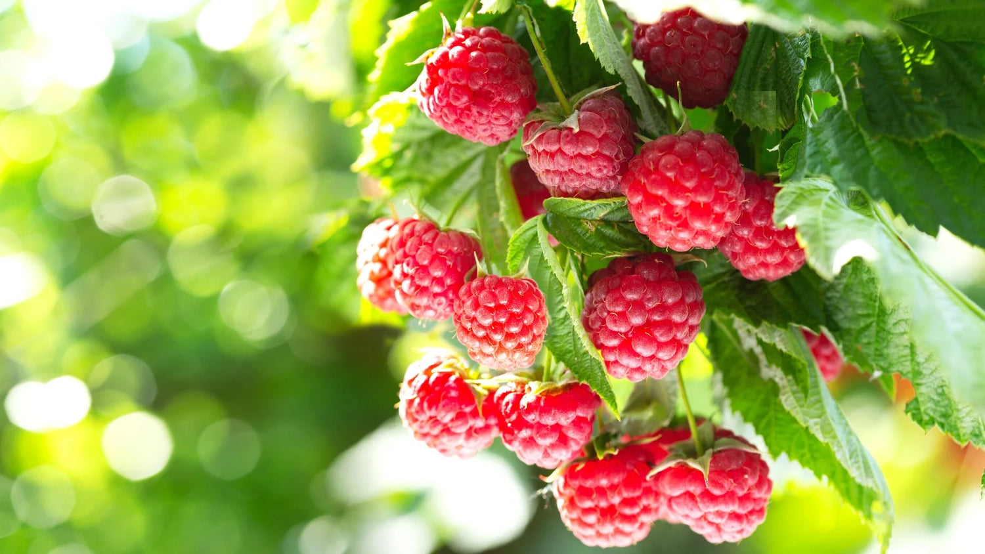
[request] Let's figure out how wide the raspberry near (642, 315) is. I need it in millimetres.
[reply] around 22 mm
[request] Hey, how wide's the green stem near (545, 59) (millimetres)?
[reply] around 1 mm
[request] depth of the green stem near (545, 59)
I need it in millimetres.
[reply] around 177 mm
